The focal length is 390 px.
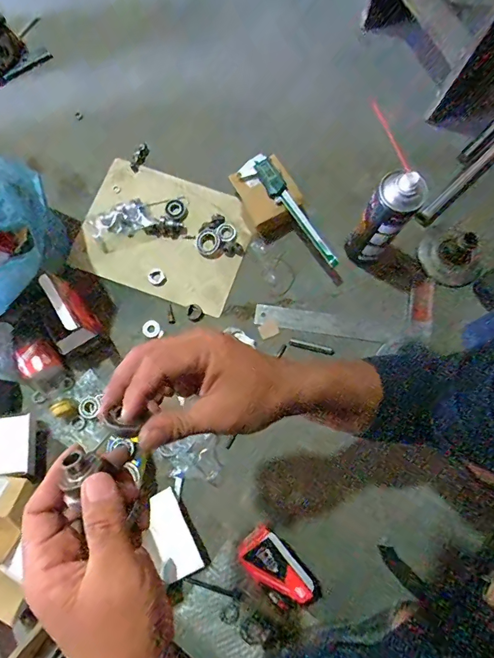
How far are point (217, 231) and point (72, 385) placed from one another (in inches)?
14.10

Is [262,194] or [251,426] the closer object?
[251,426]

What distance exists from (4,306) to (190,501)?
0.384 meters

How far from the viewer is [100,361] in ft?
2.139

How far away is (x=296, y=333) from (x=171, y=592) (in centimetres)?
44.3

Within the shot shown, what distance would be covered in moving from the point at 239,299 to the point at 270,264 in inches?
3.18

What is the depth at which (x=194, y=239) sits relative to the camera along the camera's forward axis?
27.11 inches

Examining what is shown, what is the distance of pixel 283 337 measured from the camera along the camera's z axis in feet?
2.144

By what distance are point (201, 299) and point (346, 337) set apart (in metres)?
0.255

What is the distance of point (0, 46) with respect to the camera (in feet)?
2.462

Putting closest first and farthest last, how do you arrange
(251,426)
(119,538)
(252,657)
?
(119,538) < (251,426) < (252,657)

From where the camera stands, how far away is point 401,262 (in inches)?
26.41

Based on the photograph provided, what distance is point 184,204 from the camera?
0.711 metres

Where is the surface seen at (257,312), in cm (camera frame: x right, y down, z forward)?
(1.9, -2.8, 66.8)

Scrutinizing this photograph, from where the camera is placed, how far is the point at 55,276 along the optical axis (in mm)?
617

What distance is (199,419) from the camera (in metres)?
0.276

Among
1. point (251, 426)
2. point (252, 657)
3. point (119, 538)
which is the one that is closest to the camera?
point (119, 538)

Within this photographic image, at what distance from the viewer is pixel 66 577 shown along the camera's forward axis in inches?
8.86

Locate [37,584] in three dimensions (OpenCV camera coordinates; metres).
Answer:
(-0.120, 0.146, 0.221)

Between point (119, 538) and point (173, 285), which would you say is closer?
point (119, 538)

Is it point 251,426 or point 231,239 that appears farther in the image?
point 231,239

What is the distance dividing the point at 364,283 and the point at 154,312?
364 millimetres

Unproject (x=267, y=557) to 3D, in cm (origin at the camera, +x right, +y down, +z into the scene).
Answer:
(2.8, 31.3, 52.9)
